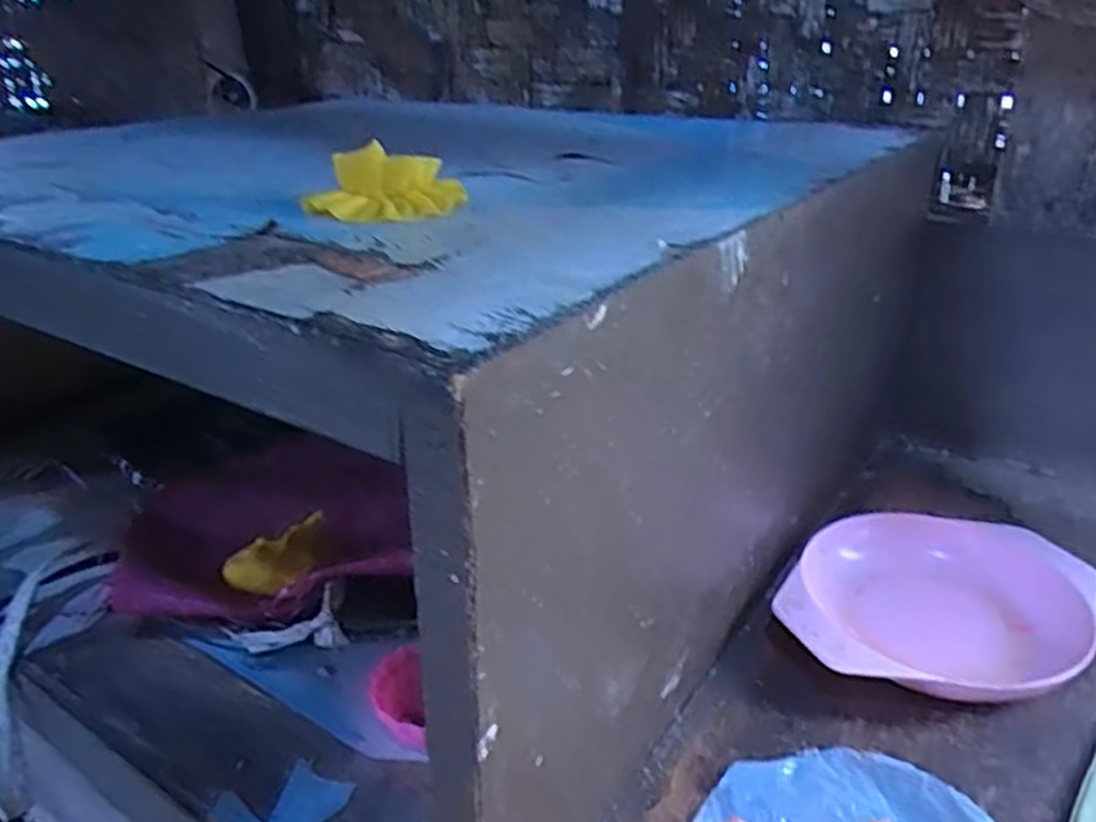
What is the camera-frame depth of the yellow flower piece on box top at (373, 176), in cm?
37.1
